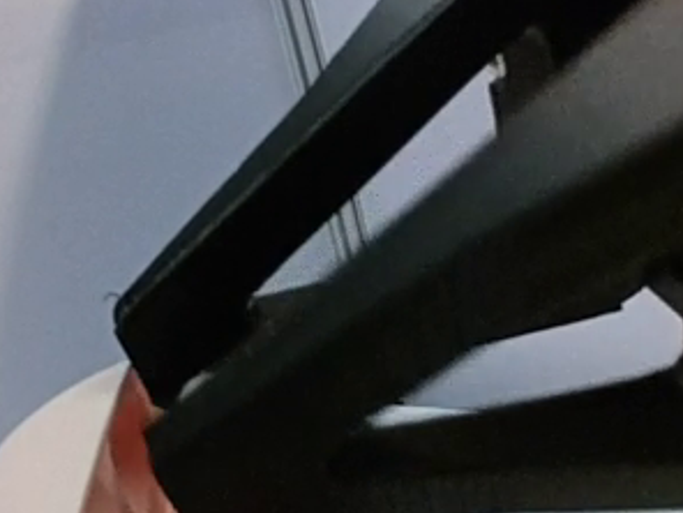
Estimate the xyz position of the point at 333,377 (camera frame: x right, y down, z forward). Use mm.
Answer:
(-1, 10, 64)

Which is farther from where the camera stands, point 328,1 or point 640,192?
point 328,1

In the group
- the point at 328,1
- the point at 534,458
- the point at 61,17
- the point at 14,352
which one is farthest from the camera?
the point at 328,1

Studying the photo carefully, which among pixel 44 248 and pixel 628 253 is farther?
pixel 44 248

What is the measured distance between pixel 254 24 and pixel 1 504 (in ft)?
2.65

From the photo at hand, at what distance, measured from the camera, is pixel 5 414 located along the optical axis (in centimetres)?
53.9

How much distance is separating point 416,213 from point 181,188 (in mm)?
671

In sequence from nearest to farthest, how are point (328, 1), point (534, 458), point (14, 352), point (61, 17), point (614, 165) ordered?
point (614, 165)
point (534, 458)
point (14, 352)
point (61, 17)
point (328, 1)

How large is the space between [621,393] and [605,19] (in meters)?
0.04

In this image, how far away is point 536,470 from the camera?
0.07 meters

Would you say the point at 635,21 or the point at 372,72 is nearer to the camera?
the point at 635,21

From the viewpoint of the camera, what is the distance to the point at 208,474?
0.07 metres

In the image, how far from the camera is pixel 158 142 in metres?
0.69

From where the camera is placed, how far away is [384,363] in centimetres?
6.4

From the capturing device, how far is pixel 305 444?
0.222ft

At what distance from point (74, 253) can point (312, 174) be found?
0.56m

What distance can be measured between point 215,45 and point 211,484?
2.434 feet

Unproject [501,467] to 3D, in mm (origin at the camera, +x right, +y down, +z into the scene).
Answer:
(16, 21, 74)

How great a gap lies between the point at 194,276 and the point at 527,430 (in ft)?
0.13

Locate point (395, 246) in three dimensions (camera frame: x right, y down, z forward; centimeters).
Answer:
(0.4, -0.1, 6.4)

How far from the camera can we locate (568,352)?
2.756 ft

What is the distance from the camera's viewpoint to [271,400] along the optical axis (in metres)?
0.07

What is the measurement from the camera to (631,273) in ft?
0.19
